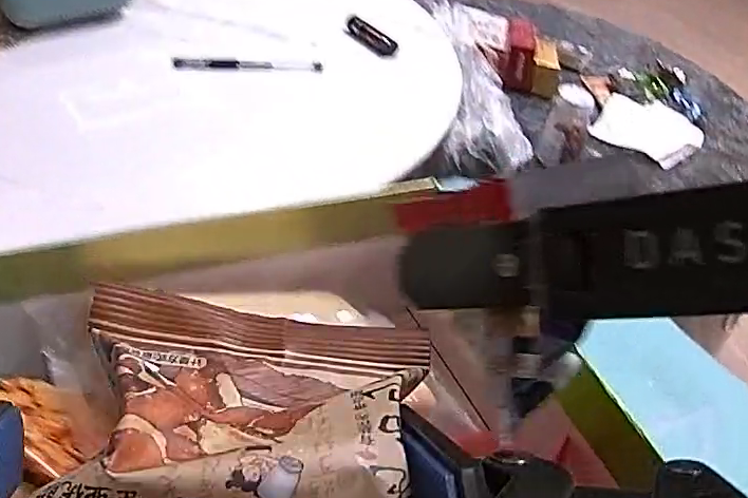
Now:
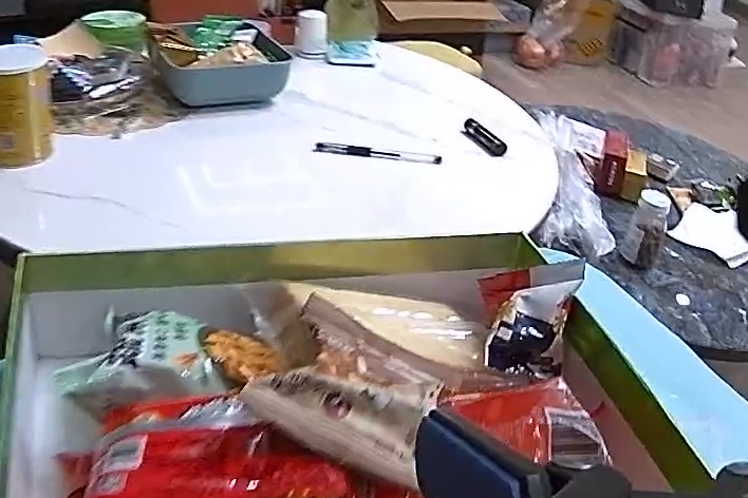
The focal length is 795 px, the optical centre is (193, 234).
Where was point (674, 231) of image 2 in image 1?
[596, 129]
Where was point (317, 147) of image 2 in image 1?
[175, 63]
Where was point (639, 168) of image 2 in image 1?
[550, 59]
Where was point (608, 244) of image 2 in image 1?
[523, 150]
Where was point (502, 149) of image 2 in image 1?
[392, 48]
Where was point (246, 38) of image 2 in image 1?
out of view
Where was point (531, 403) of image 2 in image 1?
out of view
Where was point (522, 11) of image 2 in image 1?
out of view
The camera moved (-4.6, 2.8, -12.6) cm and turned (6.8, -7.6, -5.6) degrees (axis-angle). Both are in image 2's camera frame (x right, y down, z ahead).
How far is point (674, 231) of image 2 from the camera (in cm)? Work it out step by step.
Match in image 1: (596, 129)
Lens distortion: too large to triangulate
Depth by eye ≈ 90.6 cm
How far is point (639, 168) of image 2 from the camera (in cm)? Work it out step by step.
Match in image 1: (550, 59)
Lens distortion: too large to triangulate
Depth by eye ≈ 97.5 cm
